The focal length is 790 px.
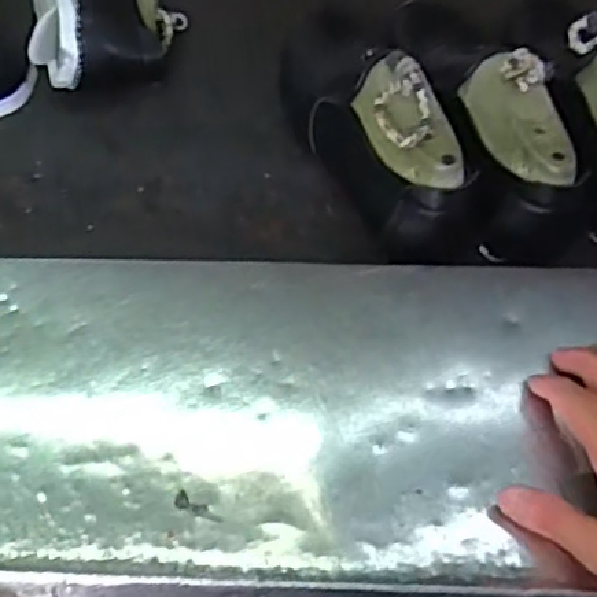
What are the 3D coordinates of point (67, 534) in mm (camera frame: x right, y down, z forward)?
(-131, 135, 431)

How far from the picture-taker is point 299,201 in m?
0.65

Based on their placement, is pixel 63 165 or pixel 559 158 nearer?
pixel 559 158

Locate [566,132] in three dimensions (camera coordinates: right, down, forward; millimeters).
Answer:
(184, -114, 592)

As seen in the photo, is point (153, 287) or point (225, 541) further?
point (153, 287)

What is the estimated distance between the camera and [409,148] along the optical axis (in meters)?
0.57

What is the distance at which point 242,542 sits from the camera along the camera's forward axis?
433 millimetres

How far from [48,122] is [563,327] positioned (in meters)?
0.46

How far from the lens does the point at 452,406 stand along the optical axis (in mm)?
495

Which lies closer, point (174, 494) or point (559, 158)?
point (174, 494)

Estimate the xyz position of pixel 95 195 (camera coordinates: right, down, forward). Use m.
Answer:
(-0.167, -0.084, 0.641)

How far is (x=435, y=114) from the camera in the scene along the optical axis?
582 millimetres

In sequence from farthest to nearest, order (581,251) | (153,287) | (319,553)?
(581,251) → (153,287) → (319,553)

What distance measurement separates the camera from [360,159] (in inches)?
24.48

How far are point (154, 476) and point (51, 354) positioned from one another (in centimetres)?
11.2

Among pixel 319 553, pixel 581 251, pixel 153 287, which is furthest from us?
pixel 581 251

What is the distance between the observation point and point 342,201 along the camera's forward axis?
649 mm

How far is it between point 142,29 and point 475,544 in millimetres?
502

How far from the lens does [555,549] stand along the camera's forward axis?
439mm

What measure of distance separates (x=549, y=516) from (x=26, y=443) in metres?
0.30

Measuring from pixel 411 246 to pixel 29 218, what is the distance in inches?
11.69

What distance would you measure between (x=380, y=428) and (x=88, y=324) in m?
0.20

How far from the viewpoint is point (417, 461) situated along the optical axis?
472 mm
